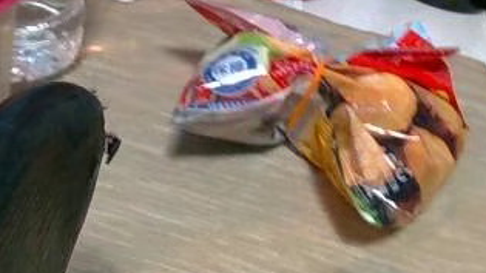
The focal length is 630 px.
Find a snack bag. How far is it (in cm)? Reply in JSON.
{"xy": [374, 116], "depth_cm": 22.2}
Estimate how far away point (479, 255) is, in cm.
21.7
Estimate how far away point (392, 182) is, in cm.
20.8
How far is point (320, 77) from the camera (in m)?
0.24
